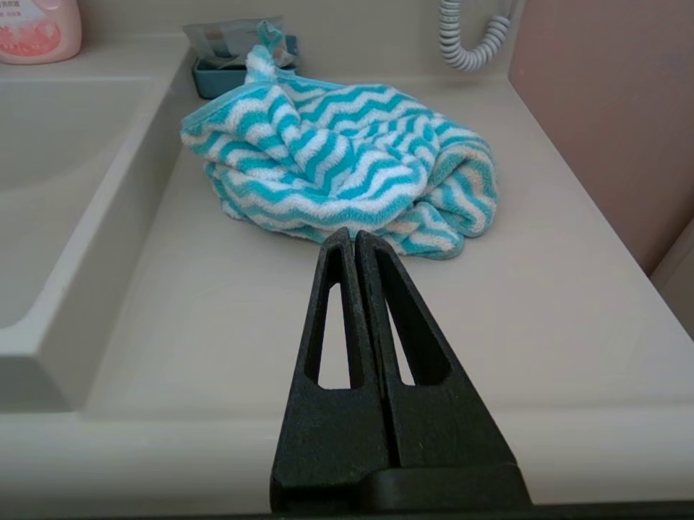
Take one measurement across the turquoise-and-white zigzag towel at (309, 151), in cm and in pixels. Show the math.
Actual size ≈ 21.3 cm
Edges: (212, 101), (474, 235)
Apparent size = √((474 - 212)² + (235 - 101)²) = 294 px
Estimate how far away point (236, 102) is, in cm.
29.8
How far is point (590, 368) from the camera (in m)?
0.282
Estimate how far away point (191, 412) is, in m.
0.277
